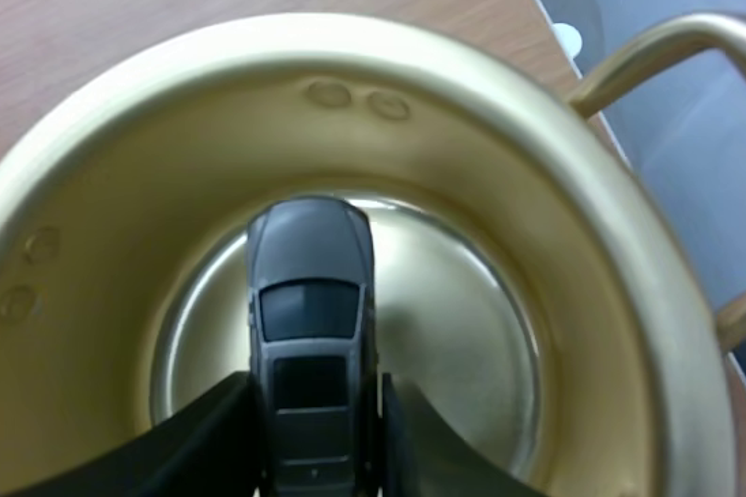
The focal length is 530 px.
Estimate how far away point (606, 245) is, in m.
0.092
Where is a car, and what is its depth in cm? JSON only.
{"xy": [309, 243], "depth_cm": 10.8}
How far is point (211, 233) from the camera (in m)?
0.165
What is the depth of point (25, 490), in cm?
6.4
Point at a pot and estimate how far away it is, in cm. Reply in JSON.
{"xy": [542, 308], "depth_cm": 14.6}
